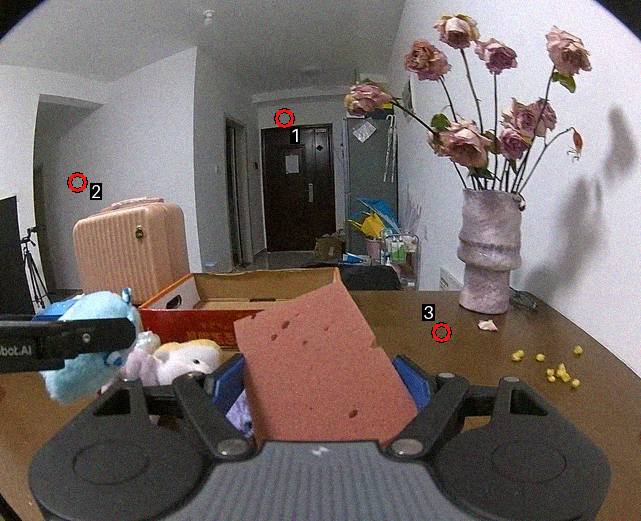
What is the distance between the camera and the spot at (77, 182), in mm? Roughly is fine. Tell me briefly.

2576 millimetres from the camera.

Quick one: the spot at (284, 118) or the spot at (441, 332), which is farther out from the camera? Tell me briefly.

The spot at (284, 118) is further away.

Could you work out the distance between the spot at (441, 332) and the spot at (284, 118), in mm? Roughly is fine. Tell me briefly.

Roughly 4752 millimetres.

